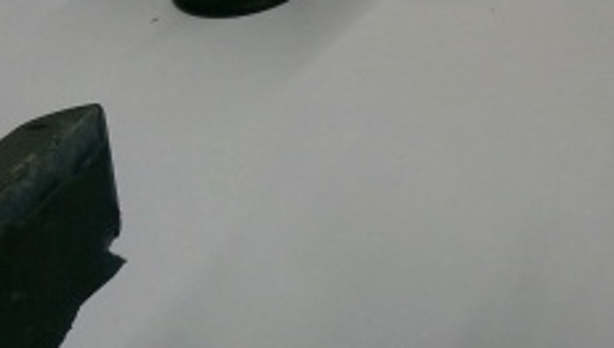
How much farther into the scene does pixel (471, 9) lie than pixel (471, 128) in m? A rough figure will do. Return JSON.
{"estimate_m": 0.06}

